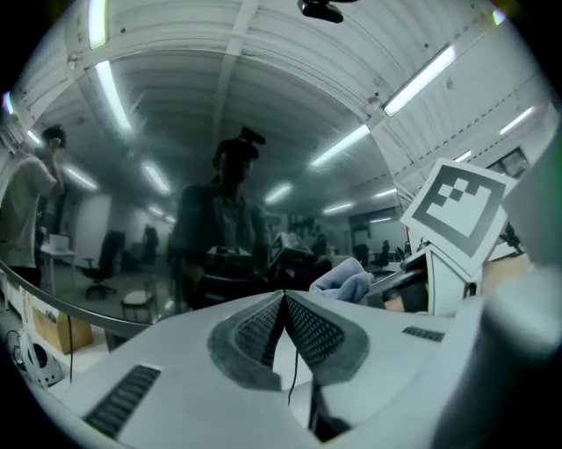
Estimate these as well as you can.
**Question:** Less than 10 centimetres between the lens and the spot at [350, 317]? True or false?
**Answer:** true

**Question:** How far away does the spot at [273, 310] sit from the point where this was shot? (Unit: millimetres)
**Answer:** 91 millimetres

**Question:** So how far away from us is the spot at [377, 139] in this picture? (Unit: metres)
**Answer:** 1.728 metres

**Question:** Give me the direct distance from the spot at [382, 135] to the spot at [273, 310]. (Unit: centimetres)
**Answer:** 282.8 centimetres

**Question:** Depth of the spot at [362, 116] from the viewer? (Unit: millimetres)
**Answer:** 1374 millimetres

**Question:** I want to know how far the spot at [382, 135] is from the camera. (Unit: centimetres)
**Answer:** 163.3 centimetres

